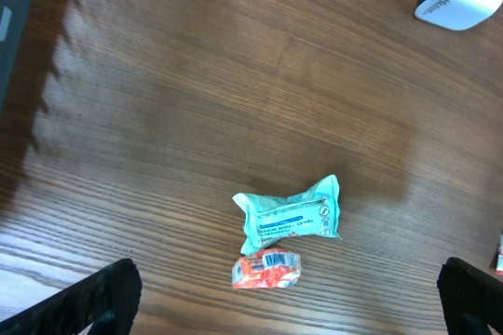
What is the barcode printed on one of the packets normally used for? Scanning at a checkout
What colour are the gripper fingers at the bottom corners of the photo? The gripper fingers are black.
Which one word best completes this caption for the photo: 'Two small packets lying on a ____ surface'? Wooden
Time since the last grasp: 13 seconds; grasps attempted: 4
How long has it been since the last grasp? It has been 13 seconds since the last grasp.
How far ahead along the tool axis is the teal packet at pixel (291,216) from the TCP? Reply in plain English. Approximately 20.4 centimeters.
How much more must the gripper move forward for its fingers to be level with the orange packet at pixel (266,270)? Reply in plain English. Around 17.6 centimeters forward.
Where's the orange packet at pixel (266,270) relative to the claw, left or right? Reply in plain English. Left.
